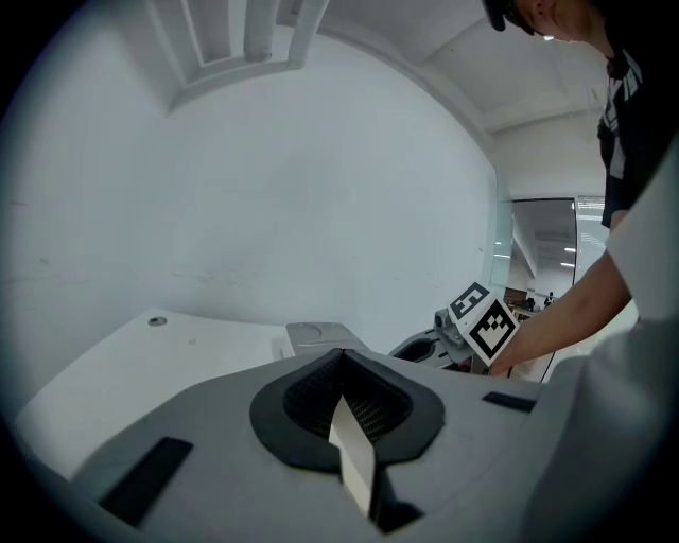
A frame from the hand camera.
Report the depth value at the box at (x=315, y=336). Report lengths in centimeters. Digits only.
41.1
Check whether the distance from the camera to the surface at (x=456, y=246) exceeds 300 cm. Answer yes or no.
no
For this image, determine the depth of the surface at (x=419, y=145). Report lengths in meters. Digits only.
0.787
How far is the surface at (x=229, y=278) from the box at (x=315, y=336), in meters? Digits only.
0.418
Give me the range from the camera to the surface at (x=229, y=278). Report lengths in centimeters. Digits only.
55.0
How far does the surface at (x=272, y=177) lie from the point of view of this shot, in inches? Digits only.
21.7
